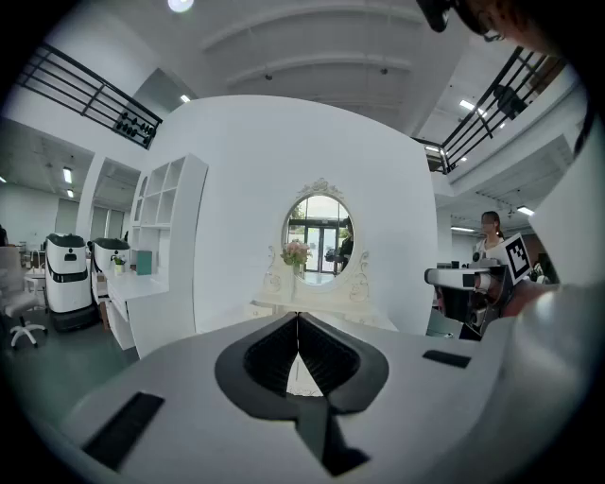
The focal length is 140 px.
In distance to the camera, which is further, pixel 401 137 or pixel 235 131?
pixel 235 131

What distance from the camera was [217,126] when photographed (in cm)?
120.6

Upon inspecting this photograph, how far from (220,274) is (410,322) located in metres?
1.397

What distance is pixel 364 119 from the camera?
0.852 m

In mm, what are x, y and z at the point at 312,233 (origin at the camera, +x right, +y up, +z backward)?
(72, 61, -925)

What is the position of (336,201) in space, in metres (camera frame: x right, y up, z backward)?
(0.227, 0.267, -0.902)

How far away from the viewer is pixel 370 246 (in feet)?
2.623

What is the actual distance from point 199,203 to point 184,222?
237mm

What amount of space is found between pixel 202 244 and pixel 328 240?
1052 millimetres

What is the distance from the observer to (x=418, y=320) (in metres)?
0.689

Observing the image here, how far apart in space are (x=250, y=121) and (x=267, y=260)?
52.44 inches

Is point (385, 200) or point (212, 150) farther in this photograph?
point (212, 150)

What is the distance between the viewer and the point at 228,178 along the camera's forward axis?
1.085m

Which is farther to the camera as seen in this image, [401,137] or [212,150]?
[212,150]

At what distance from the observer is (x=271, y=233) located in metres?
0.949

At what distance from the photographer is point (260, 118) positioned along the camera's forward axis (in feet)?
3.516

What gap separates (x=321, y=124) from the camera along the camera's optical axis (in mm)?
925

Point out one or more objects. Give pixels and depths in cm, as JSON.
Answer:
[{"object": "table", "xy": [306, 304], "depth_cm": 78.2}]
